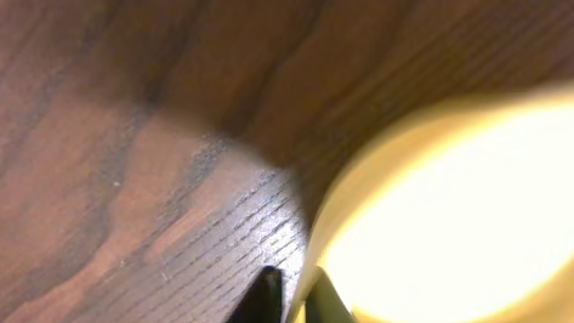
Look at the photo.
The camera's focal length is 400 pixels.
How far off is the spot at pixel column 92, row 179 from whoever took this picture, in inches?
It's about 4.9 in away.
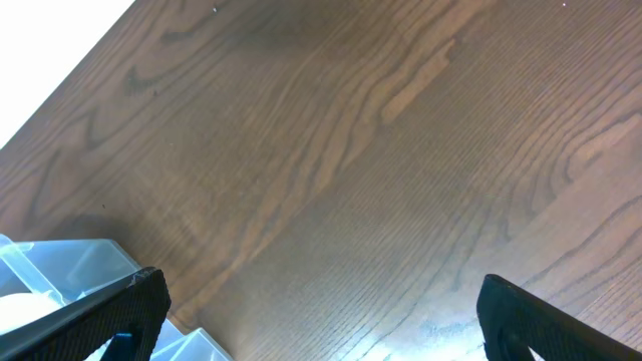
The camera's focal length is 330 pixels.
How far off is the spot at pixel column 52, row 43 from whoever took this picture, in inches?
It's about 15.3 in away.
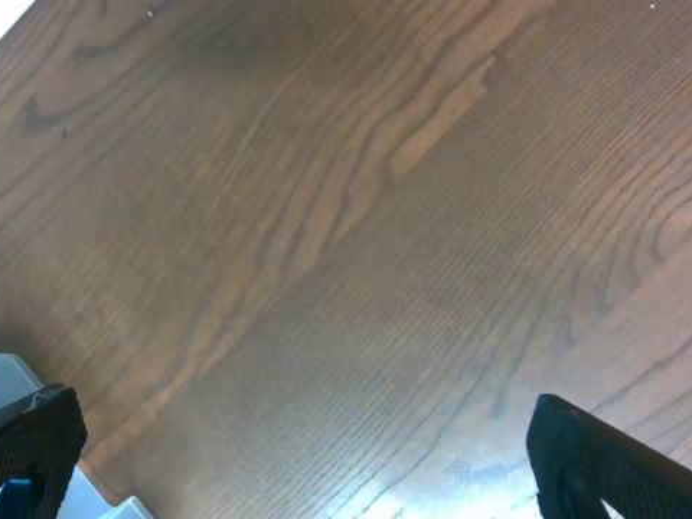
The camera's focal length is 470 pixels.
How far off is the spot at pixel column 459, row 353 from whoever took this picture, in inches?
It's about 14.3 in away.
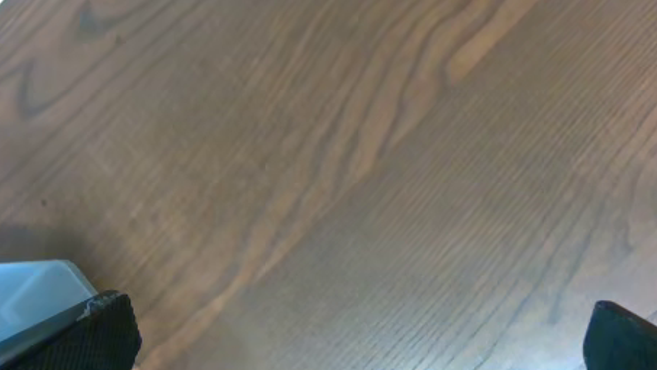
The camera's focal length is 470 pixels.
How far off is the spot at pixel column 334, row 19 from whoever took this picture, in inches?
It's about 14.8 in away.
